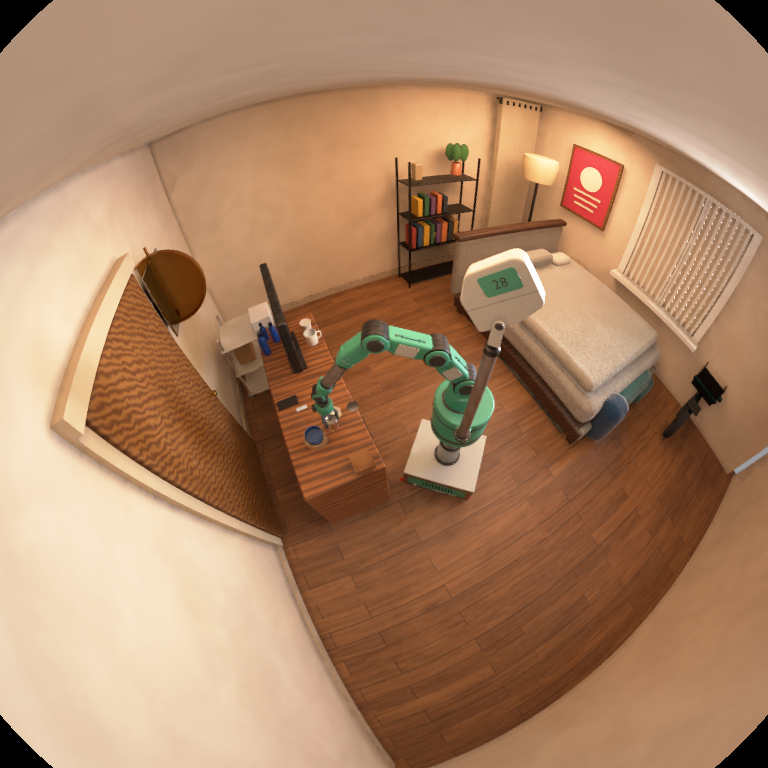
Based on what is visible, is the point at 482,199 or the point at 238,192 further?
the point at 482,199

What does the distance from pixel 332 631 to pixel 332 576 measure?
17.97 inches

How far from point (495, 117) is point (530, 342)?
307.8 cm

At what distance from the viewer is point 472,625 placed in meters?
1.71

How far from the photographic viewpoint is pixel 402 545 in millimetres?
2136

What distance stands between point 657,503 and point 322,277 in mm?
4697

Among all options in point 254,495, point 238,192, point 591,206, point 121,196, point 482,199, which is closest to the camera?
point 121,196

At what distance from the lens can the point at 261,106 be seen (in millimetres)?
1855

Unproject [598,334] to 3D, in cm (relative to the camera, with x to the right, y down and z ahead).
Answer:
(211.1, -48.7, 246.8)

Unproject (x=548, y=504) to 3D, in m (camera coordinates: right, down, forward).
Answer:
(1.411, 1.033, 2.220)

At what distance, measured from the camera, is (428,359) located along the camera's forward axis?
1.28 metres

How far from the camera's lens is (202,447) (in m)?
1.48

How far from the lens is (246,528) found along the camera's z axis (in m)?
1.63

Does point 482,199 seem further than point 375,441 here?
Yes

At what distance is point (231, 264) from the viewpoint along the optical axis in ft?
9.88

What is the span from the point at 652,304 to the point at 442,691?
14.362ft

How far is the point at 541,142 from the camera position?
2987mm

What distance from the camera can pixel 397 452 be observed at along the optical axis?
2613mm

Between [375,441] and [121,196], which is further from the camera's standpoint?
[375,441]

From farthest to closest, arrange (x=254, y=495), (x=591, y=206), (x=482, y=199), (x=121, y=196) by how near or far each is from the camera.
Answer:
1. (x=482, y=199)
2. (x=591, y=206)
3. (x=254, y=495)
4. (x=121, y=196)

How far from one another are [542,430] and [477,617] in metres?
1.78

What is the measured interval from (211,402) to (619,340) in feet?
12.00

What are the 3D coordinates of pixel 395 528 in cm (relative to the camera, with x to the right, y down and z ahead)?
(9.0, 113.7, 222.1)
